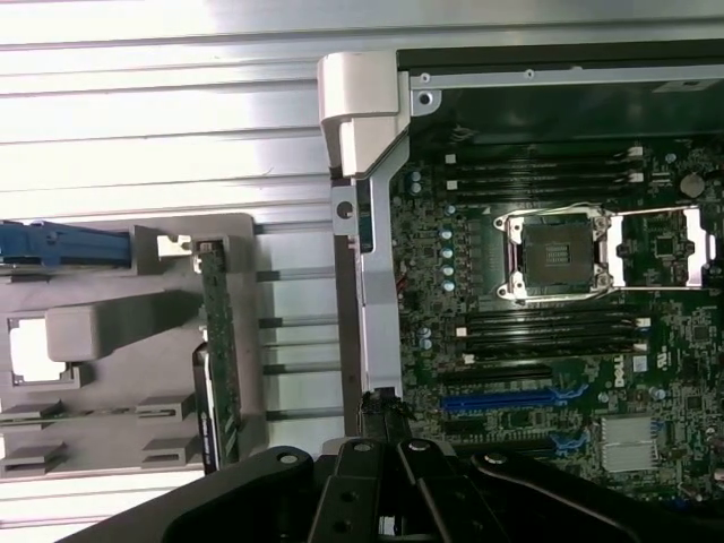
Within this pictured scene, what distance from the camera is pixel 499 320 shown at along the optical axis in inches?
14.27

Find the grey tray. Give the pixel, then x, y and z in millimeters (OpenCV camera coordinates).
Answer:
(113, 327), at (-140, 29, 249)

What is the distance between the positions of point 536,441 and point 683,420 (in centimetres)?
12.7

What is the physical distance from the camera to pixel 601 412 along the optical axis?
36.8cm

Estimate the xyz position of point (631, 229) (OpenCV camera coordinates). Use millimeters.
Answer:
(222, -39, 362)

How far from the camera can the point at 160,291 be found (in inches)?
14.49

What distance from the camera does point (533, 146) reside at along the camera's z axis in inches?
14.00

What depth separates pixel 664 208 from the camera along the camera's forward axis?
1.178 ft

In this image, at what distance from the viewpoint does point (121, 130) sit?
37.1cm

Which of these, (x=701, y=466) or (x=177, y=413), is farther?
(x=701, y=466)

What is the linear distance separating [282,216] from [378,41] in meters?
0.17

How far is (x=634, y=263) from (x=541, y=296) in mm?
83

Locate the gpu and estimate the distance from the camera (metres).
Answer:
(220,352), 0.313 metres

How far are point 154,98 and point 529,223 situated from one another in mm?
328

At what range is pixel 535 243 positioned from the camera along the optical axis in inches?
14.17

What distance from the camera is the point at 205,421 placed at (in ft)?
0.98

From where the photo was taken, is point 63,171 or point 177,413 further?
point 63,171

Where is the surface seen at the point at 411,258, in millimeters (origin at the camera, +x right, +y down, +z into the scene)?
(40, -15, 359)
